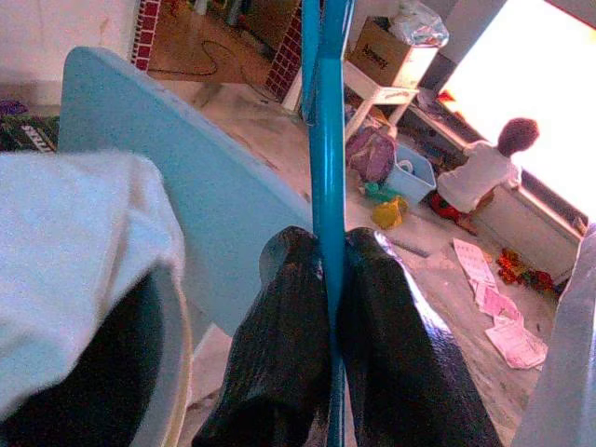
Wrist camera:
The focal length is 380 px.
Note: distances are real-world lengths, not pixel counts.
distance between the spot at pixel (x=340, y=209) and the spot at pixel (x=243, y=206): 29.5 centimeters.
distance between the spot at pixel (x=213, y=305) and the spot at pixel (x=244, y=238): 10.3 centimeters.
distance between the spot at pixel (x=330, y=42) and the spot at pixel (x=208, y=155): 30.8 centimeters.
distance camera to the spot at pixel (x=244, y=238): 38.4 centimeters.
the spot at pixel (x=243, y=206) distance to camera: 37.5 centimeters.
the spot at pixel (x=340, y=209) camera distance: 8.7 centimeters.
